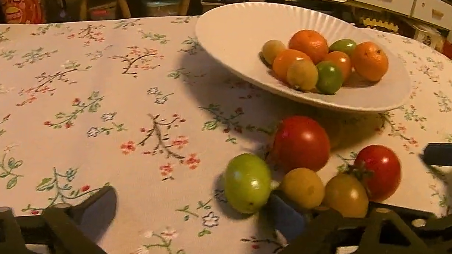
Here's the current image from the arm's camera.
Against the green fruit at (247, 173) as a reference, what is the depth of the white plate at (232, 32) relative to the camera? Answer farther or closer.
farther
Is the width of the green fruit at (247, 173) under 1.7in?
yes
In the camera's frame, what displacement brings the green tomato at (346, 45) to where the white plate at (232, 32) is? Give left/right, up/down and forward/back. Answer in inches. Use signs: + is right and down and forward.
(-4.3, -0.6, 1.3)
